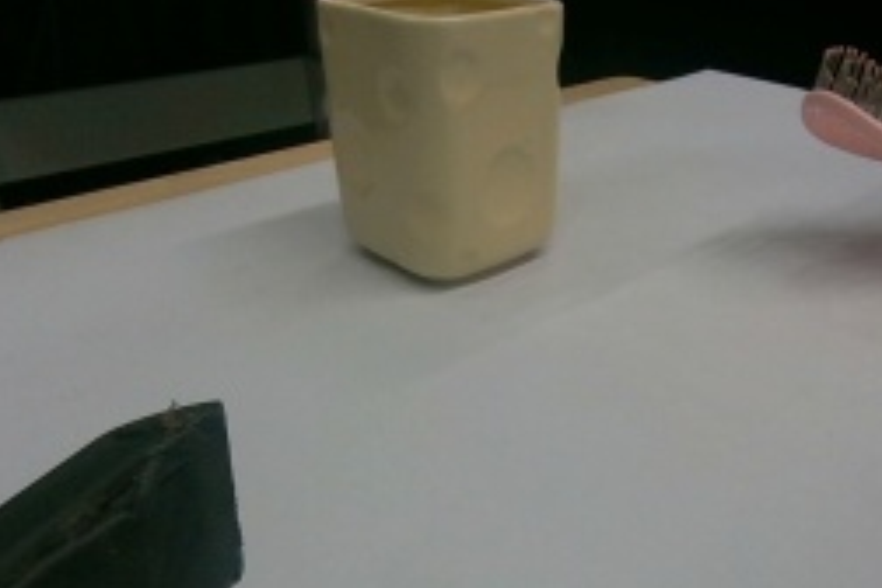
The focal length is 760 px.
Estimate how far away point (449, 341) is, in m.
0.30
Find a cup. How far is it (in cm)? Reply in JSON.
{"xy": [439, 50], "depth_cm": 27.9}
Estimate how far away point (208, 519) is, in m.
0.08
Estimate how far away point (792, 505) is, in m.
0.23
